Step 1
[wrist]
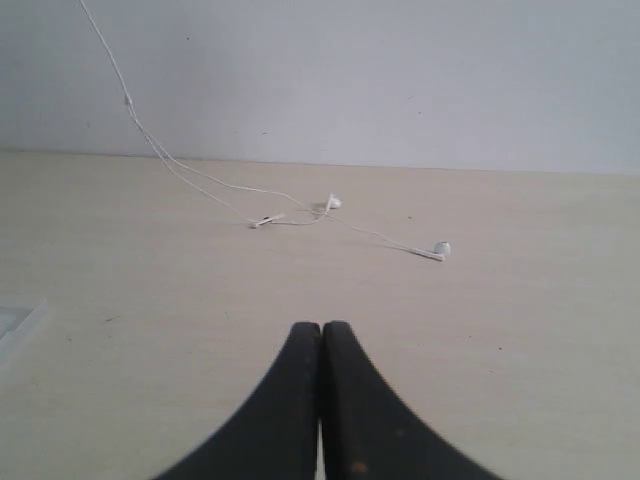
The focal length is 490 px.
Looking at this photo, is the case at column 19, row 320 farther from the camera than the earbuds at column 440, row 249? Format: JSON {"result": false}
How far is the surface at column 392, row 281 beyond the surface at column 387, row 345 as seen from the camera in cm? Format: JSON {"result_cm": 7.4}
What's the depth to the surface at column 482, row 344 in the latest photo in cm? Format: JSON {"result_cm": 39.8}
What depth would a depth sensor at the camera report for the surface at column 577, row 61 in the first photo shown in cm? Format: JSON {"result_cm": 61.1}
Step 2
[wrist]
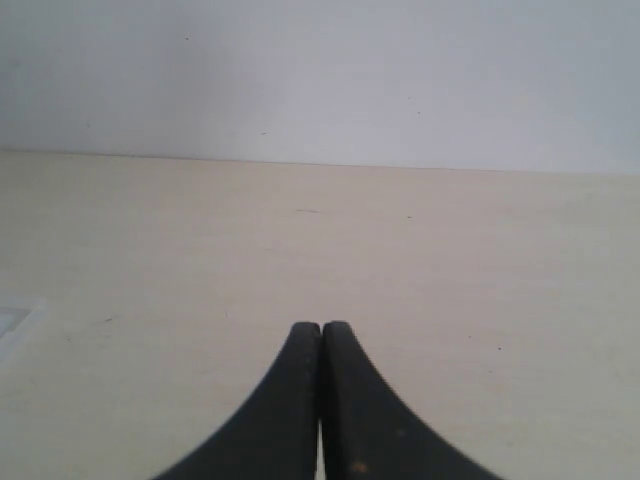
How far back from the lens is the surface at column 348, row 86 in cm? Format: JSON {"result_cm": 64.2}
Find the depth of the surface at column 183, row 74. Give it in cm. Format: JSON {"result_cm": 64.2}
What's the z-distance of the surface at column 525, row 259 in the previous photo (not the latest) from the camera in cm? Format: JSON {"result_cm": 50.8}
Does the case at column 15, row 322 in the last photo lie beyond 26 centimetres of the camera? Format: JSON {"result": true}
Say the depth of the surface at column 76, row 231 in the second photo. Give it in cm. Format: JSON {"result_cm": 53.4}
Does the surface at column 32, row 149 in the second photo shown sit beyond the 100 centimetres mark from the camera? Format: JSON {"result": false}
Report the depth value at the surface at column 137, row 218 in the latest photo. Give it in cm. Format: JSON {"result_cm": 56.0}
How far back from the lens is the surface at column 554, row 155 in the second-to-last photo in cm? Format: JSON {"result_cm": 68.5}
